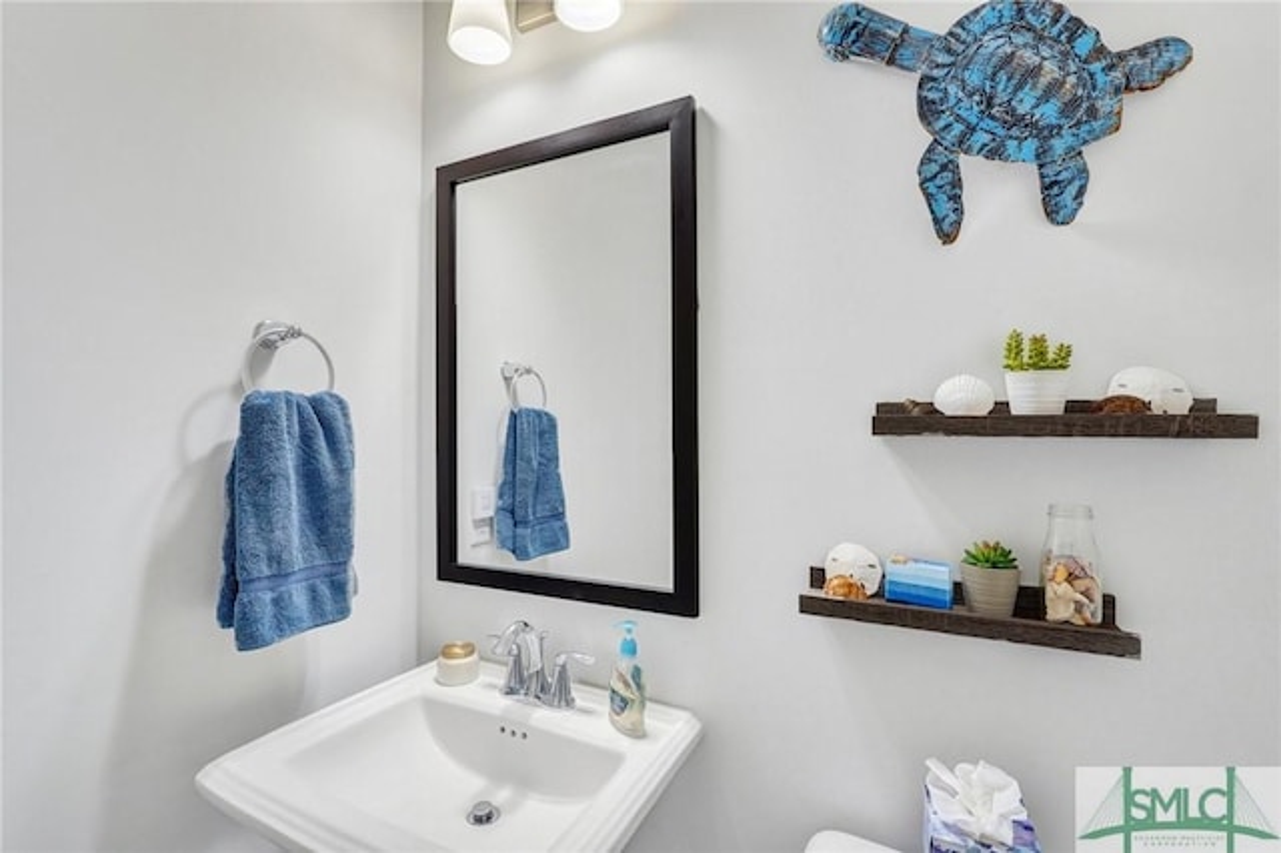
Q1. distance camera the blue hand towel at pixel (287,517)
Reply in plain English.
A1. The z-distance from the camera to the blue hand towel at pixel (287,517) is 106.9 centimetres.

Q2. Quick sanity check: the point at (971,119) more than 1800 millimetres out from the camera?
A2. No.

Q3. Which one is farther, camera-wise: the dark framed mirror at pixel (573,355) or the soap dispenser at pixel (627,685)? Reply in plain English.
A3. In terms of distance to the camera, between the dark framed mirror at pixel (573,355) and the soap dispenser at pixel (627,685) the larger belongs to the dark framed mirror.

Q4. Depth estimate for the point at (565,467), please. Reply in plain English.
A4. Seen from the camera, the point at (565,467) lies at a depth of 130.3 centimetres.

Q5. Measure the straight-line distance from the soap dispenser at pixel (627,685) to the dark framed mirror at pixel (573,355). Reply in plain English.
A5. The vector from the soap dispenser at pixel (627,685) to the dark framed mirror at pixel (573,355) has a length of 57.1 centimetres.

